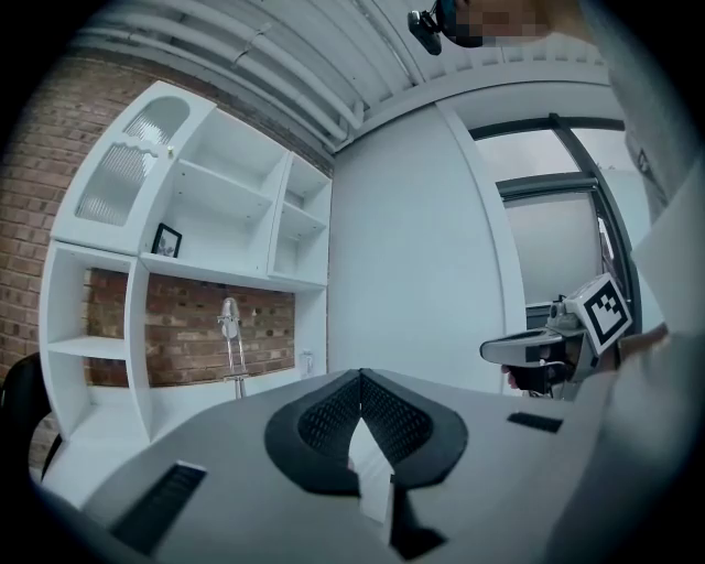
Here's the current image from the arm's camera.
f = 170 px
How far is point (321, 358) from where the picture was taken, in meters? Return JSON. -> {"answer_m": 0.733}
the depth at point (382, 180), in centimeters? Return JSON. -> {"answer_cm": 106.0}
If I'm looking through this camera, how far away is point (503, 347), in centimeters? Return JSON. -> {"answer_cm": 16.0}
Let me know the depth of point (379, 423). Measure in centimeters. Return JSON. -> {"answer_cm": 8.0}
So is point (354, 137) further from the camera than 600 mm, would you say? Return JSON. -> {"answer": true}
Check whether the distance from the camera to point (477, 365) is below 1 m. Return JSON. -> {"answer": true}
